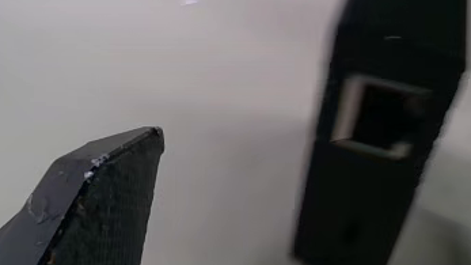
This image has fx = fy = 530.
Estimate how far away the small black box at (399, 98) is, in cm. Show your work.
Actual span ≈ 1.9 cm
Edges: (327, 80), (446, 111)
Apparent span = √((446 − 327)² + (111 − 80)²) = 123 px
Distance = focal length × actual span ÷ apparent span = 530 × 1.9 ÷ 123 = 8.2 cm
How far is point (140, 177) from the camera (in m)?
0.088
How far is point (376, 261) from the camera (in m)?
0.101
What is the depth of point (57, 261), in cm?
6.1
